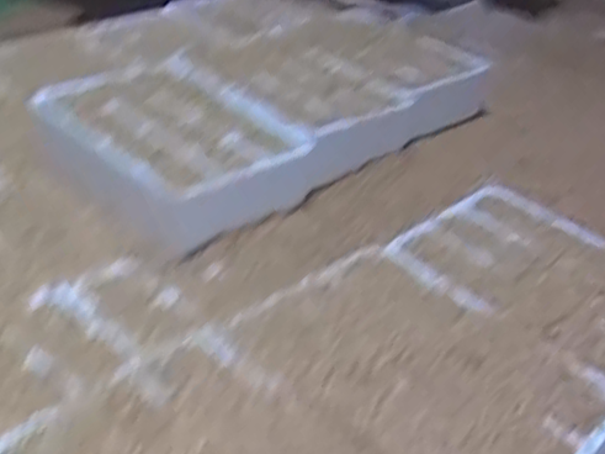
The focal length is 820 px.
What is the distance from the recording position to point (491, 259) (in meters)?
0.736

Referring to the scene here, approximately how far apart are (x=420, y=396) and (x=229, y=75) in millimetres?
589

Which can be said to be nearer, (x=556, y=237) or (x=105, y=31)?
(x=556, y=237)

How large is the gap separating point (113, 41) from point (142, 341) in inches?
28.92

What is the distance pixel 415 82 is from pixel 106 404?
27.34 inches

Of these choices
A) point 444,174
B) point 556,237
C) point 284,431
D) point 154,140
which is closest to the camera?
point 284,431

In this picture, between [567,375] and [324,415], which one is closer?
[324,415]

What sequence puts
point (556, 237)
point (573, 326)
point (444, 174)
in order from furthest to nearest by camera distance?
point (444, 174), point (556, 237), point (573, 326)

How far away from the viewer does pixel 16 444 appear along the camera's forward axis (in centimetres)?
47.7

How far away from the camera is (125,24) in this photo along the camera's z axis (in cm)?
132.9

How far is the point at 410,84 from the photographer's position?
1.065 metres

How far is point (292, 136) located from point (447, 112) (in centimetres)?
28.2

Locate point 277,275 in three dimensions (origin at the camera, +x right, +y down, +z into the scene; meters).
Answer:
(-0.024, 0.047, 0.803)

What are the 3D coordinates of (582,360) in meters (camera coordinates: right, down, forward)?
(0.212, 0.101, 0.622)

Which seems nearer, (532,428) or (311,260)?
(532,428)

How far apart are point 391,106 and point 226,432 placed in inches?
23.64

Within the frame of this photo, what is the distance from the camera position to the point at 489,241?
0.756 meters

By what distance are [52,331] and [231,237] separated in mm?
197

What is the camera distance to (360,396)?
0.548 meters

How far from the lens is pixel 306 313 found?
623 millimetres

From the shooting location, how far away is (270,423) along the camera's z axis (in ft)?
1.700

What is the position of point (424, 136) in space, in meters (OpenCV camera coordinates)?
(0.153, -0.114, 1.040)

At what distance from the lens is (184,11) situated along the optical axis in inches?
56.57
